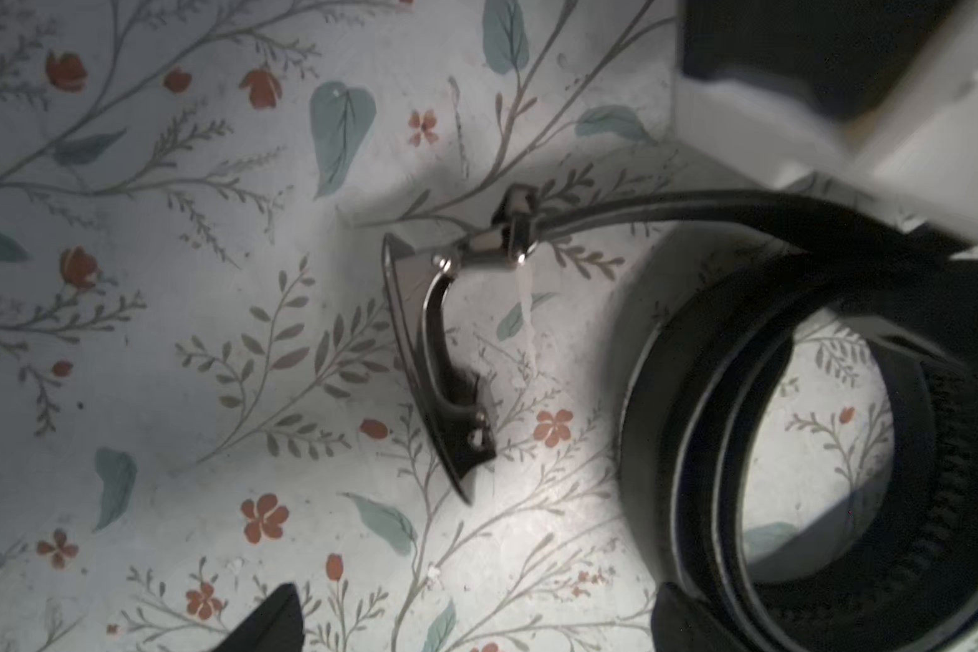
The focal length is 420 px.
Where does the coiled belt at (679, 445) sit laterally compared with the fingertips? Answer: 5.9 cm right
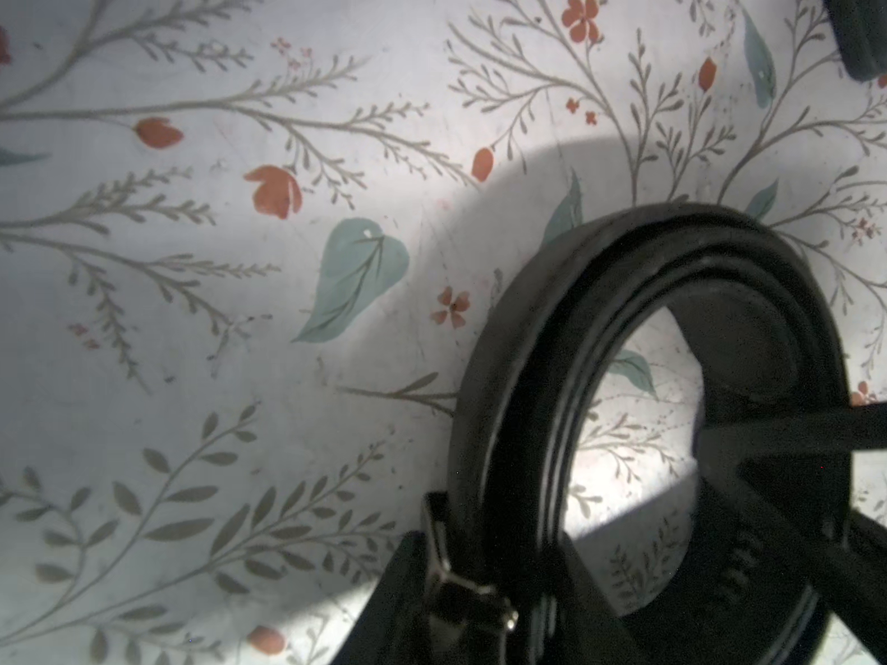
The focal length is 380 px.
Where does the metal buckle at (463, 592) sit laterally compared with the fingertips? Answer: 0.4 cm left
